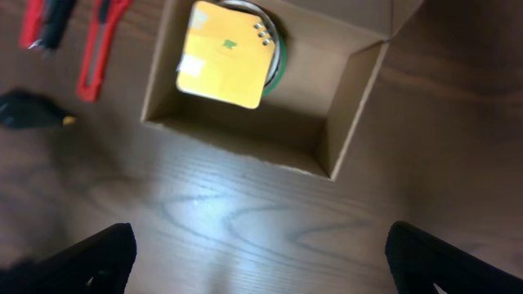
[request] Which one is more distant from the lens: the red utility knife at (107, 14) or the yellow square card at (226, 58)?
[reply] the red utility knife
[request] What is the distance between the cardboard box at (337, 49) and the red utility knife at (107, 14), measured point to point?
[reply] 27.5 centimetres
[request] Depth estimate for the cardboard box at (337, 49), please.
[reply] 30.3 centimetres
